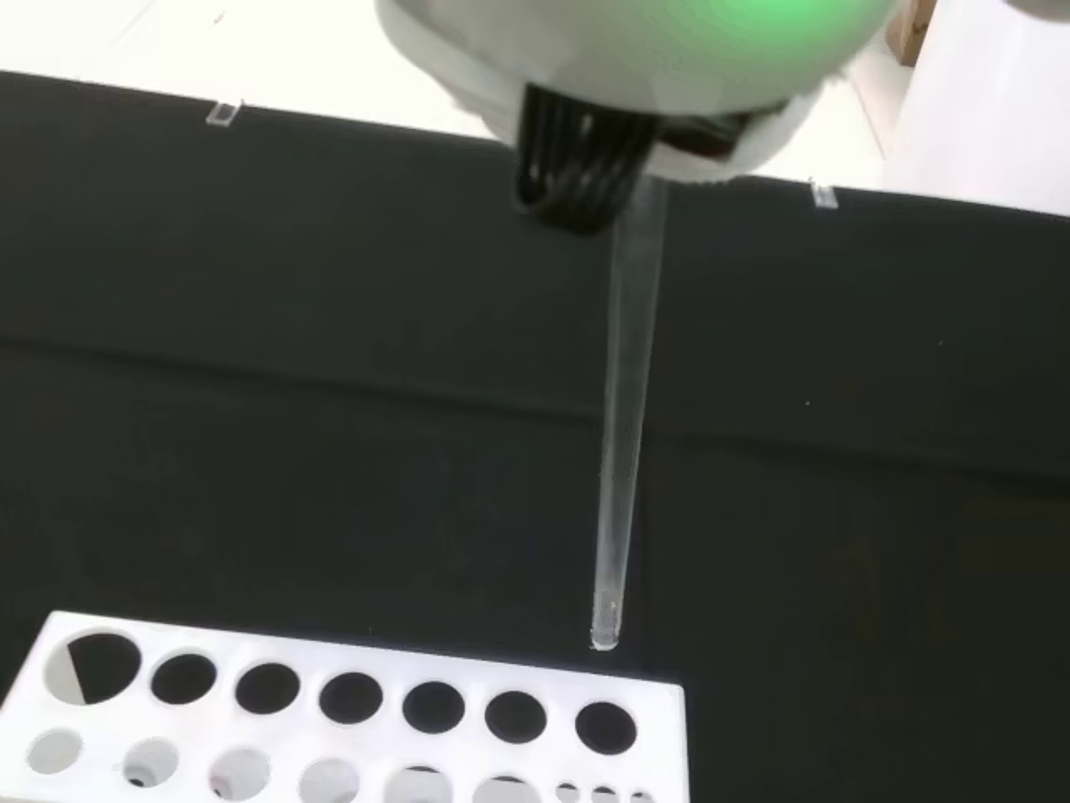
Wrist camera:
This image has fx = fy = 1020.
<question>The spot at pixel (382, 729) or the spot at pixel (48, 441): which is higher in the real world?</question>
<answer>spot at pixel (382, 729)</answer>
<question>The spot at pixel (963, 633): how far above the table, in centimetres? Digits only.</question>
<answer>0.0</answer>
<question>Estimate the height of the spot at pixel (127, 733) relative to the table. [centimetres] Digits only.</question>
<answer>8.6</answer>
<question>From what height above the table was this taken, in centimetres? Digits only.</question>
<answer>39.6</answer>
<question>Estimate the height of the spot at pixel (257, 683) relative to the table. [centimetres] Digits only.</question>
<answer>8.4</answer>
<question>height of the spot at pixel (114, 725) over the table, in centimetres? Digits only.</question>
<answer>8.6</answer>
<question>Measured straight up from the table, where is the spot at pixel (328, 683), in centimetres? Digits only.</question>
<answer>8.5</answer>
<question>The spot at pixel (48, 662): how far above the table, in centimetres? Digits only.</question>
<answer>8.4</answer>
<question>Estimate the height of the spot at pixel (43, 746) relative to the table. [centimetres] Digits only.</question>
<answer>8.1</answer>
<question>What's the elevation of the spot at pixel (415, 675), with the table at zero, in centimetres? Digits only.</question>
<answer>8.7</answer>
